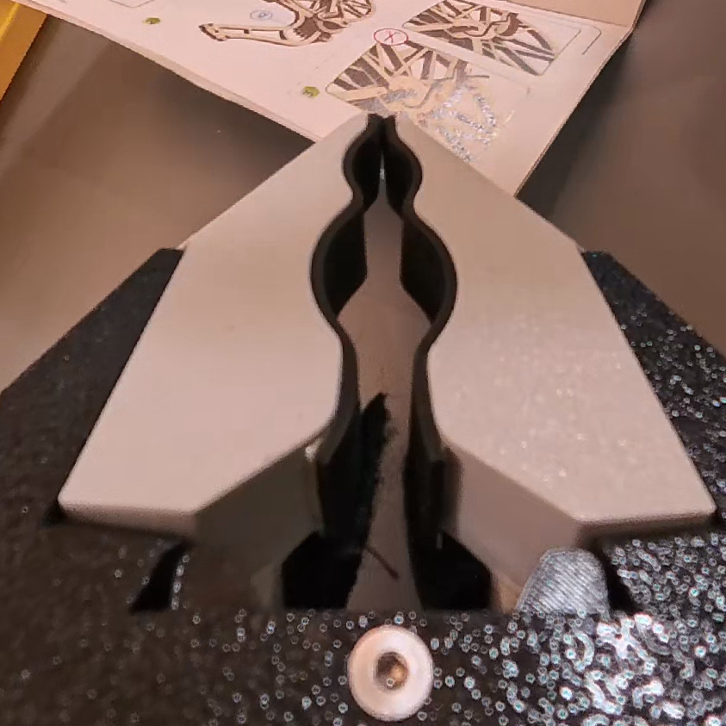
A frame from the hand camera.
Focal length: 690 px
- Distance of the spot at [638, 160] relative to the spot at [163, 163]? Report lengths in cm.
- About 13.4 cm
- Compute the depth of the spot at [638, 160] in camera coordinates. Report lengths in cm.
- About 16.2 cm
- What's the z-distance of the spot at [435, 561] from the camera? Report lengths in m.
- About 0.152 m
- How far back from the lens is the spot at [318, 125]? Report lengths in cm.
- About 14.6 cm
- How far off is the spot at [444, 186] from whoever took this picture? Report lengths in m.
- About 0.106 m
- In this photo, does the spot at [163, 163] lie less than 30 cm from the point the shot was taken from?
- Yes
